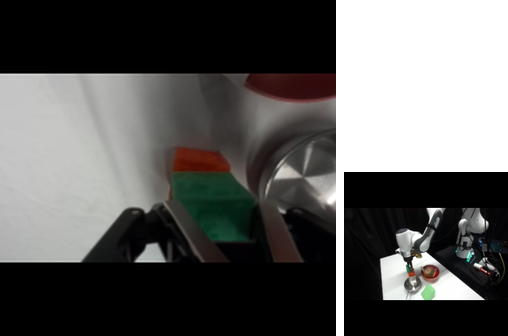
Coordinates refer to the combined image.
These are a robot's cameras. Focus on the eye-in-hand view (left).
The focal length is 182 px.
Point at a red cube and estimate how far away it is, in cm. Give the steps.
Location: (198, 159)
Opposite edges: (174, 159), (225, 159)
Apparent size = 225 - 174 = 51 px
True size: about 5.6 cm
Depth = focal length * true size / apparent size = 182 * 5.6 / 51 = 20.0 cm
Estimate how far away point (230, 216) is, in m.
0.119
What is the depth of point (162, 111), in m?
0.211
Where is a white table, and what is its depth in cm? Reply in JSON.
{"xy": [75, 150], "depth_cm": 23.2}
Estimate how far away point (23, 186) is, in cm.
25.4
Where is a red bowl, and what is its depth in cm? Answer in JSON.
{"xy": [293, 84], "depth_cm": 16.1}
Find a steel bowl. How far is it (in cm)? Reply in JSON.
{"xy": [303, 176], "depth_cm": 22.0}
